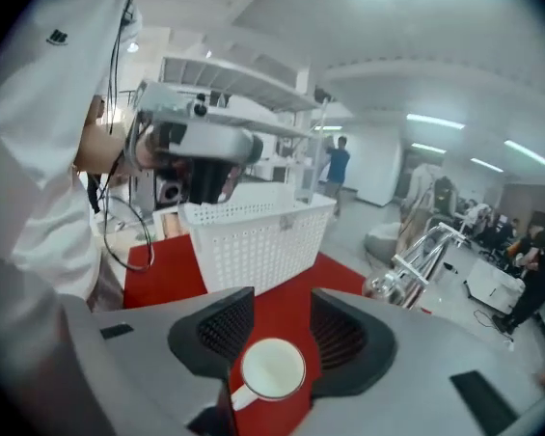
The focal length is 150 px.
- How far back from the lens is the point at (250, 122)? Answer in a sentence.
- The point at (250, 122) sits about 1458 mm away.
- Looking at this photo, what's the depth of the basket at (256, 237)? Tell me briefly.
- 260 mm.
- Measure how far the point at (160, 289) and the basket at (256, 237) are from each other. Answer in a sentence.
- My estimate is 323 mm.
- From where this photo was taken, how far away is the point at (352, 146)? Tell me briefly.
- 4879 mm.
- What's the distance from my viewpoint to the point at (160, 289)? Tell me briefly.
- 317 mm or so.
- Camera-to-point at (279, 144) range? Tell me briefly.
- About 4374 mm from the camera.
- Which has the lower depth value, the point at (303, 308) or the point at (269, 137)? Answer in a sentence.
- The point at (303, 308) is nearer the lens.
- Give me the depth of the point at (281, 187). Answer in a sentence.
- The point at (281, 187) sits about 542 mm away.
